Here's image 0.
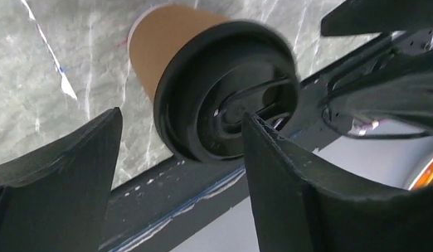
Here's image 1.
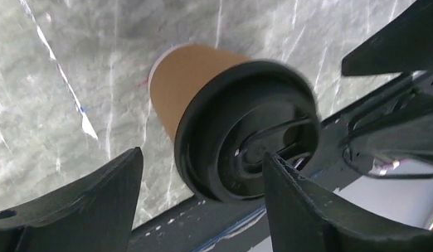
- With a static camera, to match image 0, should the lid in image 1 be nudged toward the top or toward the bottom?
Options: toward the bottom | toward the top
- toward the top
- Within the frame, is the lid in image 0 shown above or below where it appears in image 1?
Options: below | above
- above
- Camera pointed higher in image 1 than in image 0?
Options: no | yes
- yes
